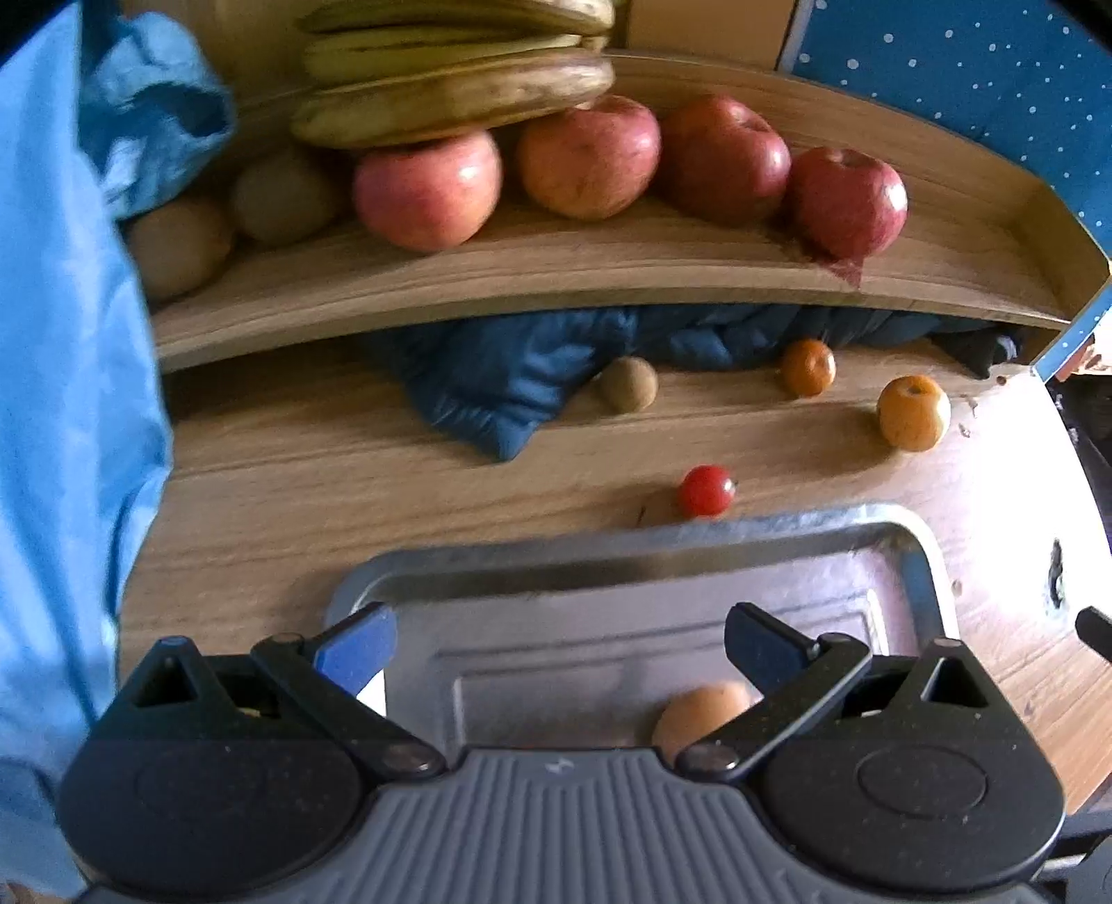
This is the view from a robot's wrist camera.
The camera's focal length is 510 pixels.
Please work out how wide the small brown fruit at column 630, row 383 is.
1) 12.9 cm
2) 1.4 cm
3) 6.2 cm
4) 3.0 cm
4
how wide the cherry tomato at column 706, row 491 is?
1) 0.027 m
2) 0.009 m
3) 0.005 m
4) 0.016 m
1
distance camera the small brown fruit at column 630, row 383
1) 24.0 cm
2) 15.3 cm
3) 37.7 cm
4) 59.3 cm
1
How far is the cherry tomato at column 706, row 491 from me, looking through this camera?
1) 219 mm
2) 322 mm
1
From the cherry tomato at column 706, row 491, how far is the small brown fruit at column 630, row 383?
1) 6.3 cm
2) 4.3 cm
1
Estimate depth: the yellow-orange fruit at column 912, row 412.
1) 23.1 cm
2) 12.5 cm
1
